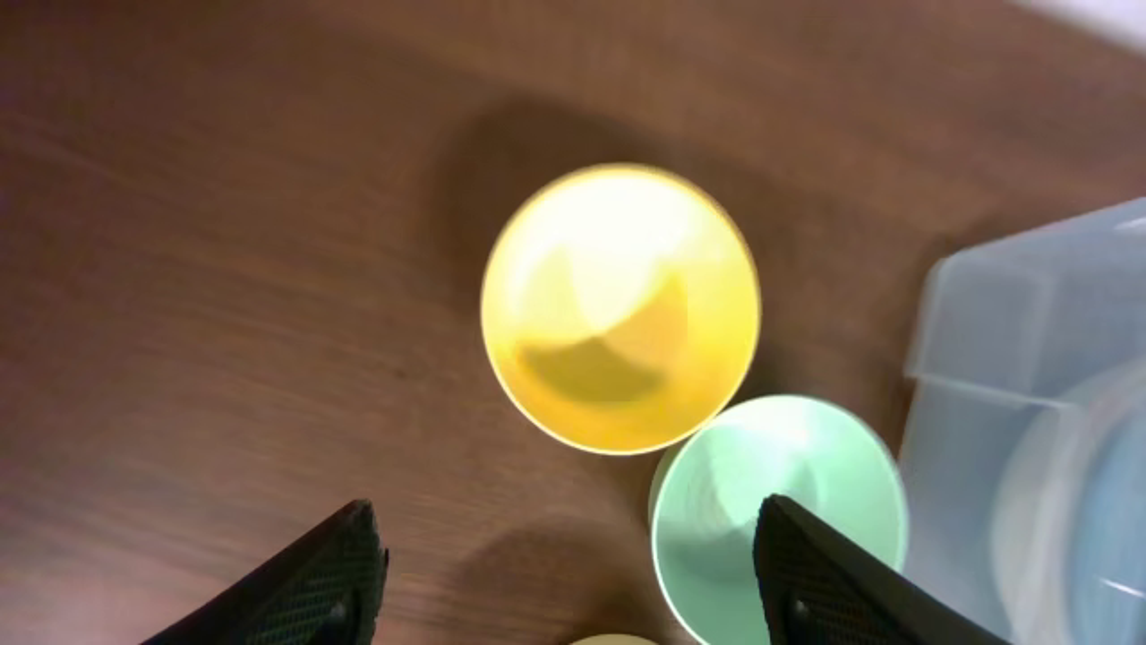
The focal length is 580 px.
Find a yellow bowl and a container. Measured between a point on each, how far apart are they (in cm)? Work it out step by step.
Yellow bowl: at (618, 289), depth ≈ 29.6 cm
Container: at (1025, 439), depth ≈ 30.0 cm
Gap across the image ≈ 22.7 cm
Depth gap = 30.0 - 29.6 = 0.4 cm
Straight-line distance = sqrt(gap across the image^2 + depth gap^2) = sqrt(22.7^2 + 0.4^2) = 22.7 cm
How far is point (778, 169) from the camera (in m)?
0.314
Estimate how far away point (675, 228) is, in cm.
27.7
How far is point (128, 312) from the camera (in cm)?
26.8
